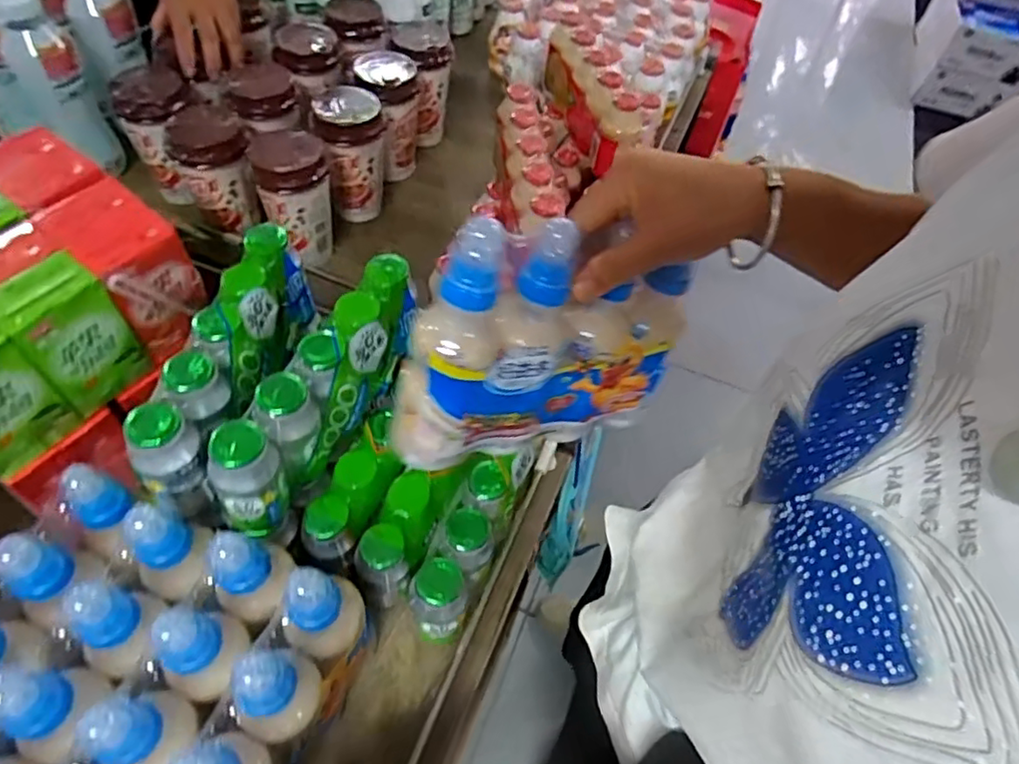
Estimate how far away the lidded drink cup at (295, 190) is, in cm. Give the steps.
Endpoints: (284, 129), (306, 267)
True size: about 14.9 cm
Size in pixels = sqrt((306 - 284)^2 + (267 - 129)^2) = 140 px
Focal length: about 640 px
Depth = focal length * true size / size in pixels = 640 * 14.9 / 140 = 68.1 cm
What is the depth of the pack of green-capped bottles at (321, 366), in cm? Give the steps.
Endpoints: (408, 263), (221, 516)
True size: about 23.5 cm
Size in pixels = sqrt((408 - 221)^2 + (516 - 263)^2) = 315 px
Depth = focal length * true size / size in pixels = 640 * 23.5 / 315 = 47.7 cm
